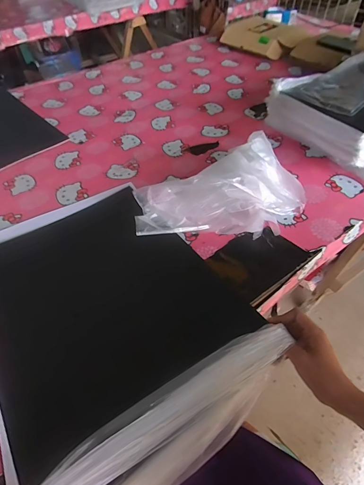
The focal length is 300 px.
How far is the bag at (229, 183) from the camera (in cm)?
62.9
